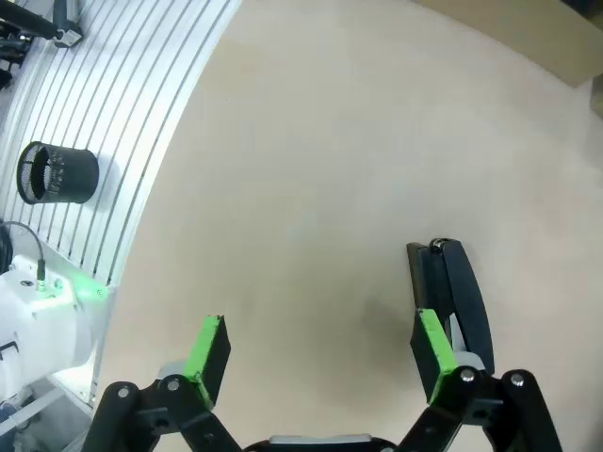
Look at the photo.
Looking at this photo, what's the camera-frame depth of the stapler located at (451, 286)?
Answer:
Approximately 21.0 cm.
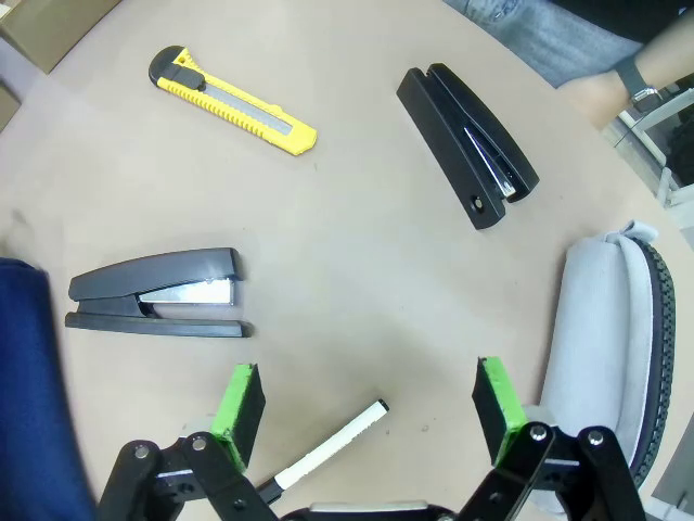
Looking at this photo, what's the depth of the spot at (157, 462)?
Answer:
Approximately 8.4 cm.
